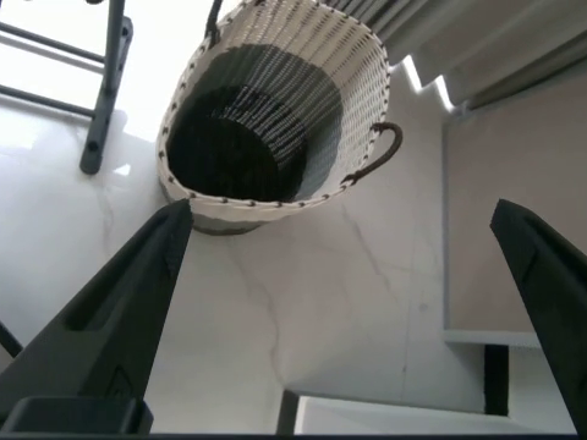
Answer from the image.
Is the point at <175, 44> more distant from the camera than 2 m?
no
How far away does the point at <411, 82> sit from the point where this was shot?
1.434 m
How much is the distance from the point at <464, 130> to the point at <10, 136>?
1.341 m
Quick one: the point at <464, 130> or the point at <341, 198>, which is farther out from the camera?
the point at <464, 130>
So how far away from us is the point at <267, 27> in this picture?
0.757 m
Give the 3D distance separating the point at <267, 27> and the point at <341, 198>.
0.568 m
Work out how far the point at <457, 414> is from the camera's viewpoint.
1.107 m
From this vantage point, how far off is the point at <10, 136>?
0.828 m
